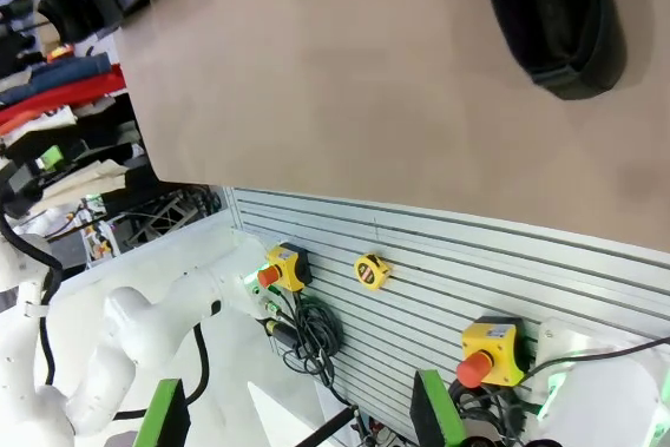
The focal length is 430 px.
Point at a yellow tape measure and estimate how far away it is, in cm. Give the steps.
Location: (372, 271)
Opposite edges: (357, 259), (384, 282)
Size in the image = sqrt((384 - 357)^2 + (282 - 259)^2) = 35 px
Real size ≈ 6.1 cm
Distance from the camera = focal length * real size / size in the image = 430 * 6.1 / 35 = 74.9 cm
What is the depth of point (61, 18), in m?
0.632
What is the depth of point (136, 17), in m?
0.740
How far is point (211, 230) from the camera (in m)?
2.176
